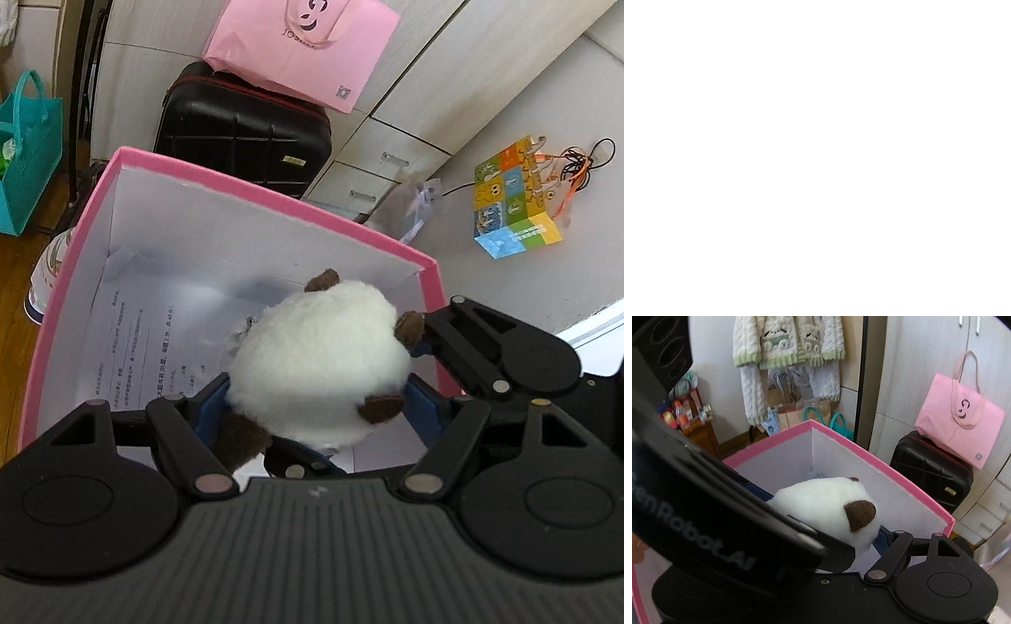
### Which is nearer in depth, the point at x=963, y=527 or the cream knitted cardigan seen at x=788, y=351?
cream knitted cardigan seen at x=788, y=351

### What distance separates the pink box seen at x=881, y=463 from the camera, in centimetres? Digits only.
16.9

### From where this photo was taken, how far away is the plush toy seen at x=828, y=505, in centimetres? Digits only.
9.3

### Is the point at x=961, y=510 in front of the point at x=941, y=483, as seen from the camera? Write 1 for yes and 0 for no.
0

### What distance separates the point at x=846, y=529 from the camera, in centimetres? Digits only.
9.1

